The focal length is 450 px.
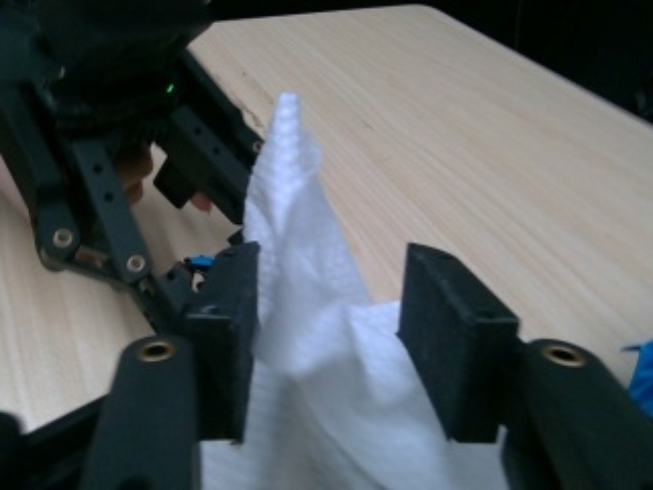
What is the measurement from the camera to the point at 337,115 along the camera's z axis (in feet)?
1.186

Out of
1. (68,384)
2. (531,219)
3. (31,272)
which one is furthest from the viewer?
(531,219)

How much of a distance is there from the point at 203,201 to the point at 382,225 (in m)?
0.114

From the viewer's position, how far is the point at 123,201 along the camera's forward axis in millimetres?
139

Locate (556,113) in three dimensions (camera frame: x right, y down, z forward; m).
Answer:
(0.207, -0.120, 0.421)

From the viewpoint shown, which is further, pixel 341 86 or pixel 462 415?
pixel 341 86

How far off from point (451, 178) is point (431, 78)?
0.161 metres

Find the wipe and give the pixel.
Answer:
(294, 307)

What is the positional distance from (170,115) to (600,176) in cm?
32.6

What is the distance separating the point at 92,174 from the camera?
0.449 ft

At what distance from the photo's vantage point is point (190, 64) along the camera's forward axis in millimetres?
173

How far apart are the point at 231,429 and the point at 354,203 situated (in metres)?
0.223

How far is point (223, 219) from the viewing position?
0.847 feet

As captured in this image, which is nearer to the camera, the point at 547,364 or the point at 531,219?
the point at 547,364

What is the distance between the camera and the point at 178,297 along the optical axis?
5.57 inches

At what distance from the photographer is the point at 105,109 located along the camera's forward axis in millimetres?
145

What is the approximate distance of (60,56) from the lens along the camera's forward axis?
130mm

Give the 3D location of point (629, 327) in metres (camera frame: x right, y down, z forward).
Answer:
(0.160, 0.044, 0.249)
